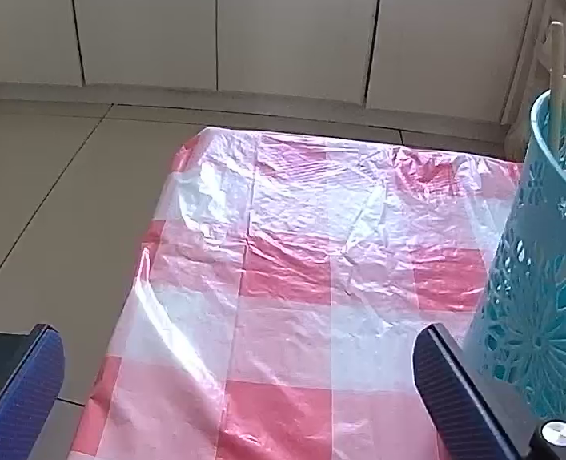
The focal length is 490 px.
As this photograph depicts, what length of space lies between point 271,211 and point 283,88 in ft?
2.992

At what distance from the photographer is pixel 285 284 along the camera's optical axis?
29.7 centimetres

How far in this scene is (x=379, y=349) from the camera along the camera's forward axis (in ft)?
0.882

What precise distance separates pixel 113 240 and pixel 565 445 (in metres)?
0.916

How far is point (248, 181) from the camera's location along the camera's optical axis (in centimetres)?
36.3

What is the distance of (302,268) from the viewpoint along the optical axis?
30.7cm

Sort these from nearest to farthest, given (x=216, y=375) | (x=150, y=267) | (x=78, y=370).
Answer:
1. (x=216, y=375)
2. (x=150, y=267)
3. (x=78, y=370)

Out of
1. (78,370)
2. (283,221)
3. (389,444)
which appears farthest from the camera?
(78,370)

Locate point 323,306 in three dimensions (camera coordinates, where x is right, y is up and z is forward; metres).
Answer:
(0.024, -0.045, 0.287)

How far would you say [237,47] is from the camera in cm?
111.9

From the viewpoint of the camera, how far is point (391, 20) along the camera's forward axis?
3.371ft

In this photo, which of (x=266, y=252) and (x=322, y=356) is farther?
(x=266, y=252)

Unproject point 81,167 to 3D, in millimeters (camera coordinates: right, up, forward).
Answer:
(-462, 140, 1061)

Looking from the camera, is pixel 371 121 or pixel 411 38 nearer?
pixel 411 38

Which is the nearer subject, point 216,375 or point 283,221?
point 216,375

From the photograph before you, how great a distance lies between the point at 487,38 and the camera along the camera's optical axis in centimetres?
102.5

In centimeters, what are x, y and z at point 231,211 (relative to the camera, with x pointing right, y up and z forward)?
(-3.5, 1.3, 33.8)

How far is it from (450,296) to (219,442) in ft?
0.553

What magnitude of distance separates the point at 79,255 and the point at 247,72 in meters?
0.604

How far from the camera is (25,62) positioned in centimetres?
116.6

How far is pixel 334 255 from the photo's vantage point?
31.7 centimetres

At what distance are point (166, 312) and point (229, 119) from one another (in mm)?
1014

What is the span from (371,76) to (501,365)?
3.449ft
